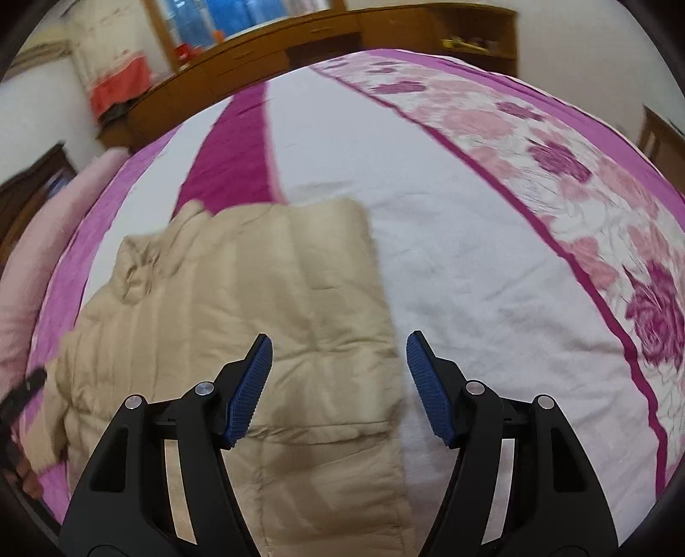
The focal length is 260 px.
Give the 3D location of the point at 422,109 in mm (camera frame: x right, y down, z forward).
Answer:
(133, -258, 337)

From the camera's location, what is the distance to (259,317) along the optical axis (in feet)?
0.531

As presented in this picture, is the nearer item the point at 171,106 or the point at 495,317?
the point at 495,317

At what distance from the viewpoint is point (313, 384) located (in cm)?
13.3

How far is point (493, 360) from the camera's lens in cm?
13.5

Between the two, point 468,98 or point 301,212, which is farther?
point 468,98

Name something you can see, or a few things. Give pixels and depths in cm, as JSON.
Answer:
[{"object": "bed cover", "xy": [450, 239], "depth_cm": 19.2}, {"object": "jacket", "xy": [240, 309], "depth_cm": 16.8}]

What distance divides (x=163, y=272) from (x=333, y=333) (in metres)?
0.215

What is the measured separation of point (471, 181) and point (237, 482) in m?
0.313

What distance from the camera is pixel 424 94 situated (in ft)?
1.254

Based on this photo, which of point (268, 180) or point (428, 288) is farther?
point (268, 180)

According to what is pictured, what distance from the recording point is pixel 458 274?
6.86 inches

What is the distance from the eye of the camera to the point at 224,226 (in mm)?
232

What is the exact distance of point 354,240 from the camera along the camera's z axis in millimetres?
167

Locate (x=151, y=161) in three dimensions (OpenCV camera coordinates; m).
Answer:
(-0.687, -0.409, 0.706)

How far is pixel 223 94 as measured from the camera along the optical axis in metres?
1.429

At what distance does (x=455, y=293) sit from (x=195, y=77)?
2.089m

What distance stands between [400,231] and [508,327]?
0.377 feet
